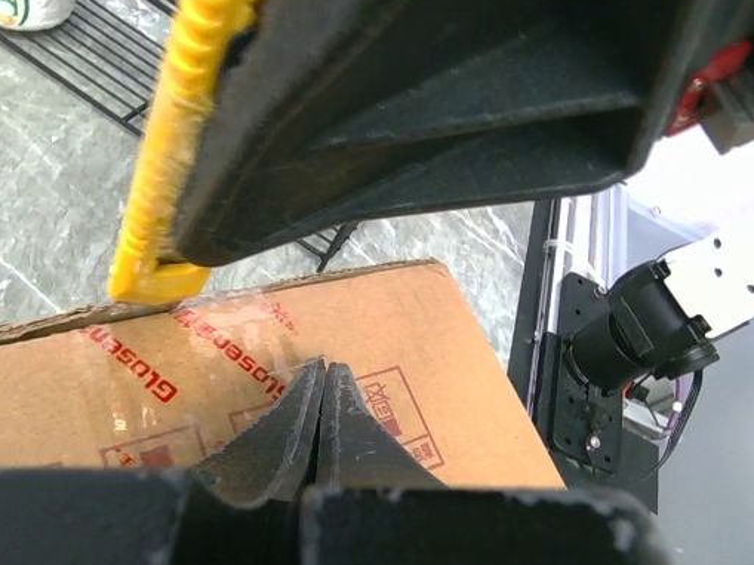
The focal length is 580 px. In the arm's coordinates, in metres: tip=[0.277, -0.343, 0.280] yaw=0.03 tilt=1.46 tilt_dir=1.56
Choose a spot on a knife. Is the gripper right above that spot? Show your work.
Knife: pixel (187, 111)
Spot straight below the gripper: (327, 375)
Error right in the image ≈ -0.042 m
Error up in the image ≈ 0.003 m
Image right, in the arm's axes = (cos(yaw), sin(yaw)) = (cos(0.03), sin(0.03)) = (1.000, 0.030)
Image up, in the arm's axes = (-sin(yaw), cos(yaw)) = (-0.030, 1.000)
Move = error right * image right + error up * image up = -0.042 * (1.000, 0.030) + 0.003 * (-0.030, 1.000) = (-0.042, 0.002) m
Target = tip + move = (0.277, -0.343) + (-0.042, 0.002) = (0.235, -0.341) m
Length of the move = sqrt((-0.042)^2 + 0.002^2) = 0.042 m
Lined up (within 0.02 m)? 0.042 >= 0.02, so no
